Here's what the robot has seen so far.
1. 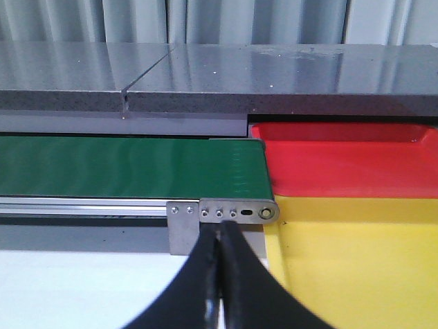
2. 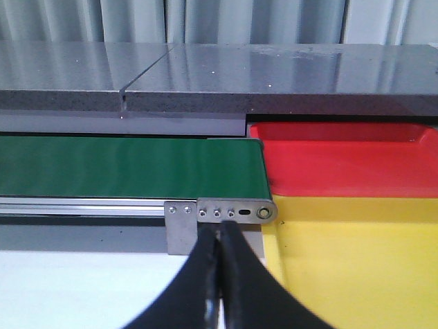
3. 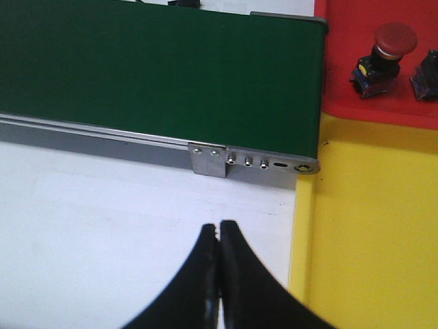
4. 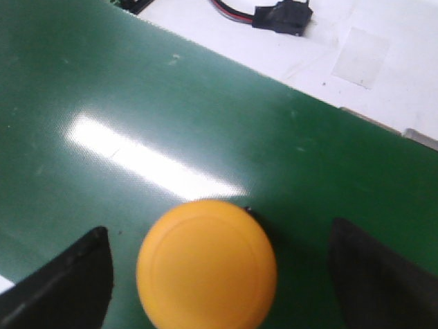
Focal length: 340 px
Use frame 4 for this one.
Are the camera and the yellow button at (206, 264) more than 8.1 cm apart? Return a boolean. True
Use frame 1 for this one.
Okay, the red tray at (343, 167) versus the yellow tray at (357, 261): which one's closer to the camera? The yellow tray.
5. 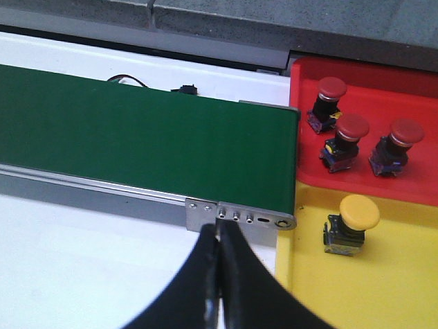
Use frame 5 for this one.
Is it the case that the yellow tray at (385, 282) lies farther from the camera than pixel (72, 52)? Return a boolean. False
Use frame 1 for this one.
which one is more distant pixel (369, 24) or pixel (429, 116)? Pixel (369, 24).
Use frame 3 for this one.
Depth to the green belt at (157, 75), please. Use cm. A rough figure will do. 32 cm.
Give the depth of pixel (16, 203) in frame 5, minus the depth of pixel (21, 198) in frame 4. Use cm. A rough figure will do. 24 cm.
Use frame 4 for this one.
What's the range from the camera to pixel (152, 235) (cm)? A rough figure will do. 12 cm.
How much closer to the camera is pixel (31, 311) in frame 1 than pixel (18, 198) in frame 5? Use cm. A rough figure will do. 10 cm.
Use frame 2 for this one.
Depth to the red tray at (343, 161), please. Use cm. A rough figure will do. 56 cm.
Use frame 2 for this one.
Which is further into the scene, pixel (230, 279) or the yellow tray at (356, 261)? The yellow tray at (356, 261).
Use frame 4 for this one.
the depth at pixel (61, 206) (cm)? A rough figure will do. 17 cm.
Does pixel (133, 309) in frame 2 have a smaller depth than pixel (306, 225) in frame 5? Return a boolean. True
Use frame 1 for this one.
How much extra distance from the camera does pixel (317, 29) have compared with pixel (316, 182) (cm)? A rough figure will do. 66 cm.
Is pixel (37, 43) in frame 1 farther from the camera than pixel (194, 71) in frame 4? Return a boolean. True
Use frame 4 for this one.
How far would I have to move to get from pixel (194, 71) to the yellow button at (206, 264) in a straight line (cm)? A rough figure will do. 10 cm.
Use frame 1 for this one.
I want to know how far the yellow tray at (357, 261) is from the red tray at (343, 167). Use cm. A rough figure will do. 21 cm.
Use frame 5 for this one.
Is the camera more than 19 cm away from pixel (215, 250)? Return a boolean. False
